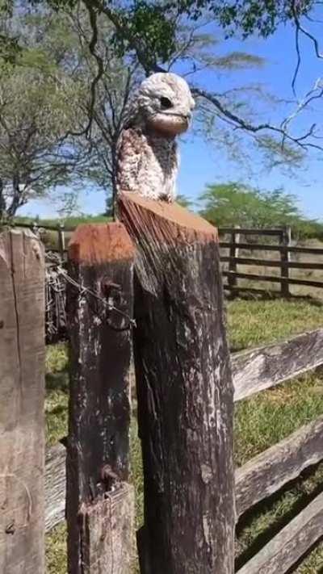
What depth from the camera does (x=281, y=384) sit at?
5.66 meters

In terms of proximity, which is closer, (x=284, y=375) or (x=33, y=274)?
(x=33, y=274)

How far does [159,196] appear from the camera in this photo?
189cm

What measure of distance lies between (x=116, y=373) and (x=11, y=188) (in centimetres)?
2013

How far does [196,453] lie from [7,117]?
18.5 metres

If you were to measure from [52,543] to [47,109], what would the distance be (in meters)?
16.6

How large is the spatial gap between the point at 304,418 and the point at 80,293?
11.8ft

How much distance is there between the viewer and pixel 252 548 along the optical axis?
314 cm

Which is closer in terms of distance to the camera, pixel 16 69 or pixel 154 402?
pixel 154 402

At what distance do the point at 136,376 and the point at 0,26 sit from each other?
14.3 metres

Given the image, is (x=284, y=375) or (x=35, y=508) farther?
(x=284, y=375)

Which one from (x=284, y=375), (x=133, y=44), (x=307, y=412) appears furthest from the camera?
(x=133, y=44)

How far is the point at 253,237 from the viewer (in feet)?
60.1

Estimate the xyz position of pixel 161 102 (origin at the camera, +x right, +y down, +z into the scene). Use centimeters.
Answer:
(0, -50, 183)

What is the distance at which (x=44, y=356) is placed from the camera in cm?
120

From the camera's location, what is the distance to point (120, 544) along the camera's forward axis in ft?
4.54

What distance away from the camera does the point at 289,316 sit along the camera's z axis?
9914mm

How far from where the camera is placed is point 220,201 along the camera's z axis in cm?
2753

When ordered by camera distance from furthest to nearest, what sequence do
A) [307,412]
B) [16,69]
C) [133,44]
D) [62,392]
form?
[16,69], [133,44], [62,392], [307,412]

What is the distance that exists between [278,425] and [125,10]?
5.20 metres

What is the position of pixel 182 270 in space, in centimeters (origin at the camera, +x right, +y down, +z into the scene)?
(5, -4, 148)

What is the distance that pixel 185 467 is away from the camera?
153 cm

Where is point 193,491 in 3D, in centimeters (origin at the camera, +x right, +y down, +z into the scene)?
(7, 47, 154)
